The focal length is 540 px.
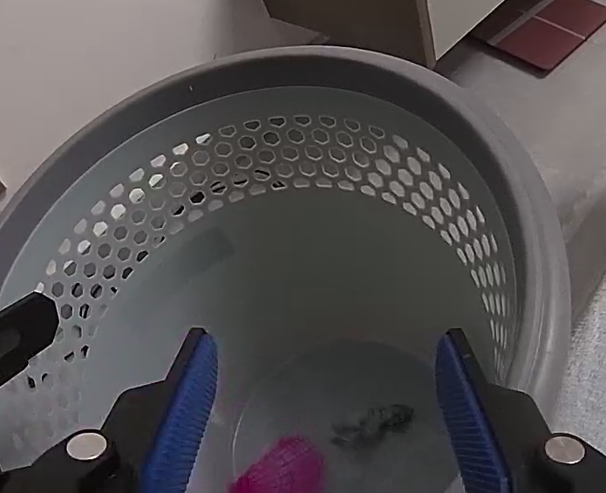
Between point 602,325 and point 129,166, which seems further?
point 129,166

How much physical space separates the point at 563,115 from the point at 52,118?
0.759 metres

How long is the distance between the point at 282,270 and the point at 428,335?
4.28 inches

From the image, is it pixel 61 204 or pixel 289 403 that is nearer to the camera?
pixel 61 204

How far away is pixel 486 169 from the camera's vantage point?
7.34 inches

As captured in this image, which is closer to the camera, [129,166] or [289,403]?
[129,166]

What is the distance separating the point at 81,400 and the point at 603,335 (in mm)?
264

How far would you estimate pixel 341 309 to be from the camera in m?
0.388

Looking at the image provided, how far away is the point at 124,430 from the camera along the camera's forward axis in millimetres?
87

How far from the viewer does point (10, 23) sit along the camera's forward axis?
0.543m

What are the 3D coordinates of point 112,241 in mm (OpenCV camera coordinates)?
(-112, -2, 302)

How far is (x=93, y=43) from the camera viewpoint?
2.074ft

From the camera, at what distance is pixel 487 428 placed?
3.37 inches

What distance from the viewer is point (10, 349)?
13.7 cm

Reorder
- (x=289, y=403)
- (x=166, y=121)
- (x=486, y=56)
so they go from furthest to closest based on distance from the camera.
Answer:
(x=486, y=56) → (x=289, y=403) → (x=166, y=121)

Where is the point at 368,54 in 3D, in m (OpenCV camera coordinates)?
(0.029, -0.087, 0.231)

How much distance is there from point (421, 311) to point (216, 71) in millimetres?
190

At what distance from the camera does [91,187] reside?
11.00 inches

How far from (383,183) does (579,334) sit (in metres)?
0.148

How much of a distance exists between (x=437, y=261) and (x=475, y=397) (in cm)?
19.2

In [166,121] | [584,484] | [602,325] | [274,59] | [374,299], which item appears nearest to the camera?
[584,484]

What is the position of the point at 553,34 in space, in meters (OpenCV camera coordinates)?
(0.456, -0.385, 0.847)

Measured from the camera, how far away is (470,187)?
208mm
